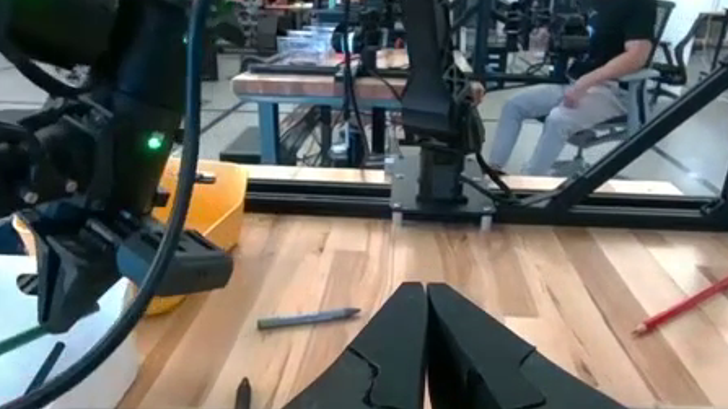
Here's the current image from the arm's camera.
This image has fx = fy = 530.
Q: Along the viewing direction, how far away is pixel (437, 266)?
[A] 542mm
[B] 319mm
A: A
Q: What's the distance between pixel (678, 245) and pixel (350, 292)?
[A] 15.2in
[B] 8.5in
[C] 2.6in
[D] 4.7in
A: A
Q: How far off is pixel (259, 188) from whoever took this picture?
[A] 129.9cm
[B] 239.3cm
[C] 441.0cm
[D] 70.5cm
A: D
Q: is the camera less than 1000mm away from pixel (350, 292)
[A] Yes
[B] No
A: A
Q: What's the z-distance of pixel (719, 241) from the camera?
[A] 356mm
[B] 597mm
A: B
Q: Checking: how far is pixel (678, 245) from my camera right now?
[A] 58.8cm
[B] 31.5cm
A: A
